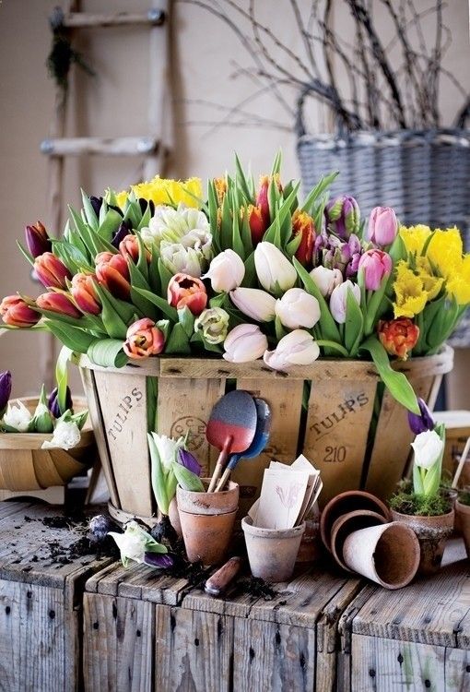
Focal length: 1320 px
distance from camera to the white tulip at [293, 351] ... 4.8 feet
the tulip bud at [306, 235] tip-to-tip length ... 0.2 feet
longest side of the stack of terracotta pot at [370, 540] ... 0.4 feet
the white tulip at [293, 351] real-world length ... 0.2 feet
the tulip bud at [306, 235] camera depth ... 5.1 feet
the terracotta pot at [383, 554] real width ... 0.3 feet
